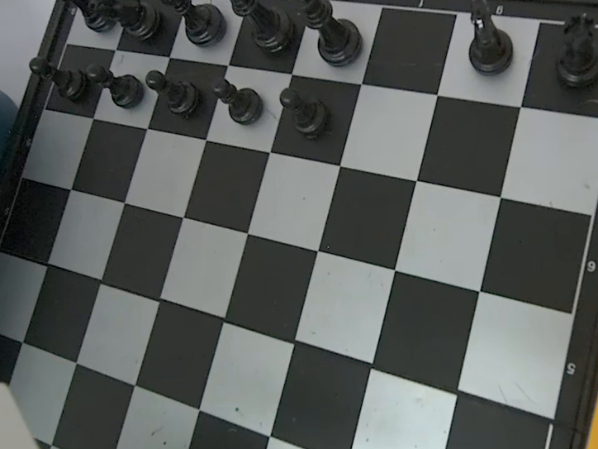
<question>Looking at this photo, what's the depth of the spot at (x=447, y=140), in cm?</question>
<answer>22.1 cm</answer>
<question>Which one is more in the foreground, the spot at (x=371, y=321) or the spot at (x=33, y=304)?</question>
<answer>the spot at (x=371, y=321)</answer>
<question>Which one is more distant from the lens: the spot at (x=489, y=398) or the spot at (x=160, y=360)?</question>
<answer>the spot at (x=160, y=360)</answer>
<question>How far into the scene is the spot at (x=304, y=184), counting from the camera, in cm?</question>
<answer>24.9 cm</answer>
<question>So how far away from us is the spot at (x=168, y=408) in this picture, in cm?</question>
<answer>25.9 cm</answer>
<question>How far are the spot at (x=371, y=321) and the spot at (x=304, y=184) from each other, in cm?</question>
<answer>6.5 cm</answer>
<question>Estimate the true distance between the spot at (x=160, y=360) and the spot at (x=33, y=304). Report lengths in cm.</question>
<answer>8.2 cm</answer>
